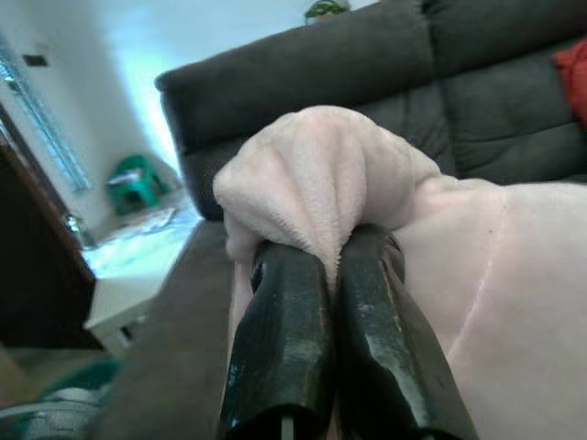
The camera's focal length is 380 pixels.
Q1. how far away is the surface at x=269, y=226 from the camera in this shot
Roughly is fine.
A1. 8cm

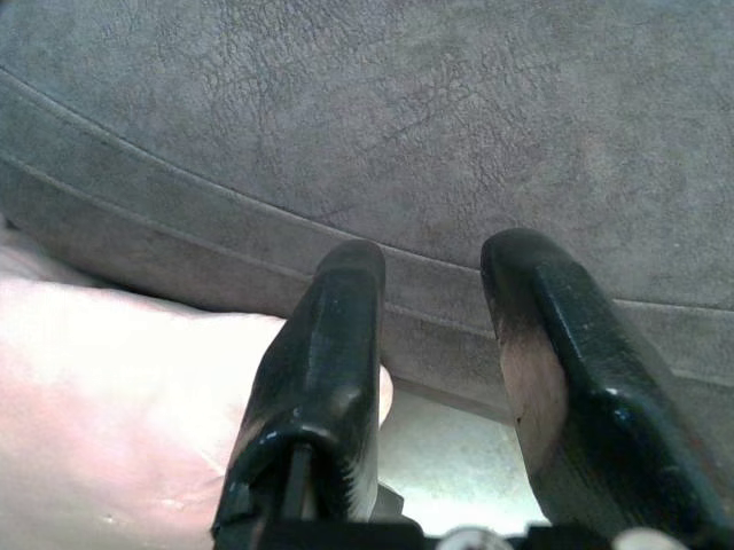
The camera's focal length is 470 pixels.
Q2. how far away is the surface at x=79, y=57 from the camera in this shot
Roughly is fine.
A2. 21cm

